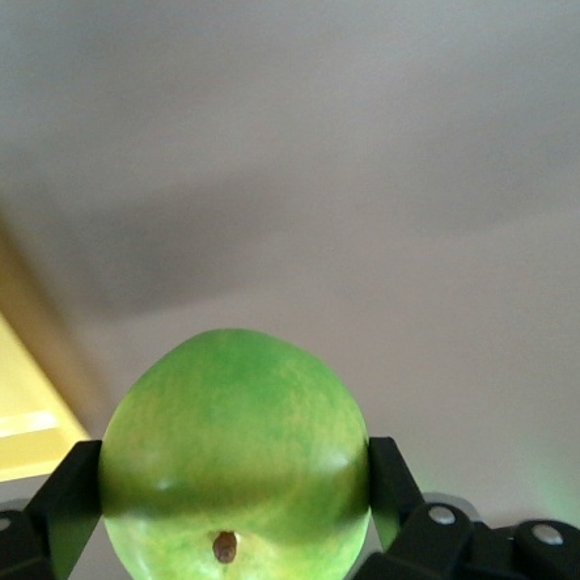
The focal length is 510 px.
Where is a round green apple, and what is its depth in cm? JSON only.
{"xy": [235, 451], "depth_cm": 12.7}
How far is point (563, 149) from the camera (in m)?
0.293
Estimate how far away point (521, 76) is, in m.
0.268
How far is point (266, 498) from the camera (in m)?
0.126
